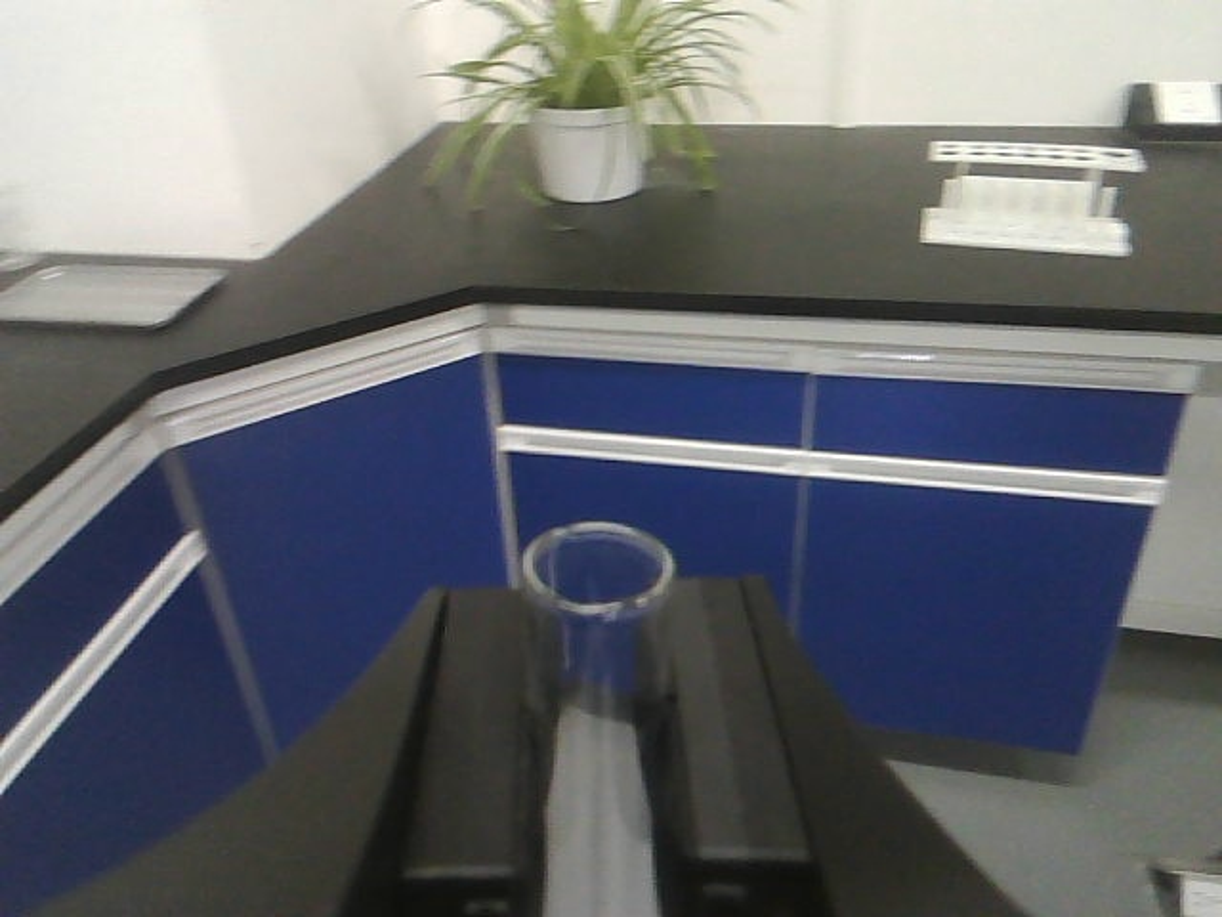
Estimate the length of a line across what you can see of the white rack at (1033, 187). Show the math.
True size ≈ 12.1 cm
Opposite edges: (1029, 248), (1036, 143)
Apparent size = √((1036 - 1029)² + (248 - 143)²) = 105 px
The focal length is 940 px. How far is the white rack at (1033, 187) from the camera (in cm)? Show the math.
Depth = focal length · true size / apparent size = 940 · 12.1 / 105 = 108.3 cm
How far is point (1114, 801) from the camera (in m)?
1.350
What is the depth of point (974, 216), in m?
1.126
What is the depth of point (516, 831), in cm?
7.7
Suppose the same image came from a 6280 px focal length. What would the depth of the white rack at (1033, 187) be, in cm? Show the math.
Depth = focal length · true size / apparent size = 6280 · 12.1 / 105 = 723.7 cm
